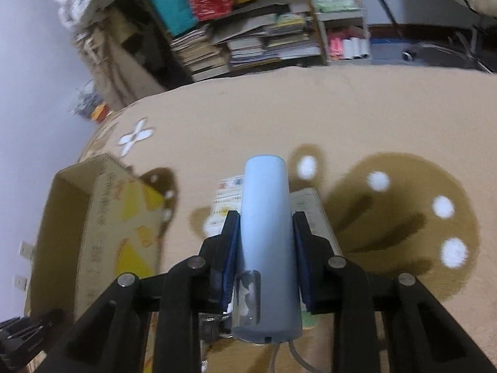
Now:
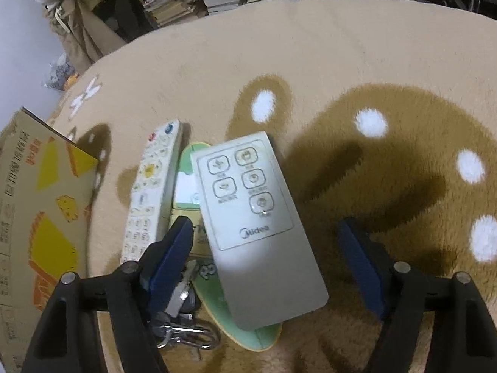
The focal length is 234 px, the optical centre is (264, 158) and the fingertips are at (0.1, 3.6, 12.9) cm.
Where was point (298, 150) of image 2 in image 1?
[331, 199]
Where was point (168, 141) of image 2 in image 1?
[240, 191]
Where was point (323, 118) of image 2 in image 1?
[347, 178]
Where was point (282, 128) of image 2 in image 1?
[320, 184]
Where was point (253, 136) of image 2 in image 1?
[305, 191]
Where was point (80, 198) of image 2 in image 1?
[153, 228]
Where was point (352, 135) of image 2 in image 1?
[366, 190]
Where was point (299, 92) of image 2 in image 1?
[330, 158]
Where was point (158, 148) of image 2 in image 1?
[231, 195]
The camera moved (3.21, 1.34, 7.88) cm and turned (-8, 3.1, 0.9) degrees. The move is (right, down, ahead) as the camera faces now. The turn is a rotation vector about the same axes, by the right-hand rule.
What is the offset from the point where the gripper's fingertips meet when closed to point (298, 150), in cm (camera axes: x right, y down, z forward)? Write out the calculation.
Match in image 1: (331, 199)
Lens distortion: too large to triangulate
Depth by eye ≈ 14.5 cm
Right of the camera = (x - centre x) × depth / focal length = (298 - 264) × 14.5 / 234 = 2.1 cm
Down from the camera = (y - centre y) × depth / focal length = (150 - 158) × 14.5 / 234 = -0.5 cm
Offset = (right, down, depth) - fingertips = (2.1, -0.5, 14.5) - (0.1, 3.6, 12.9) = (2.0, -4.1, 1.6) cm
Would closing now pinch that exact spot? no
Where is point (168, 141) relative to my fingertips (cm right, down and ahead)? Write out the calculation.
Match in image 1: (240, 191)
Lens distortion: too large to triangulate
Depth by eye ≈ 16.0 cm
Right of the camera ≈ -7.0 cm
Down from the camera ≈ -1.2 cm
Offset = (right, down, depth) - fingertips = (-7.0, -1.2, 16.0) - (0.1, 3.6, 12.9) = (-7.1, -4.8, 3.1) cm
Would closing now pinch that exact spot? no
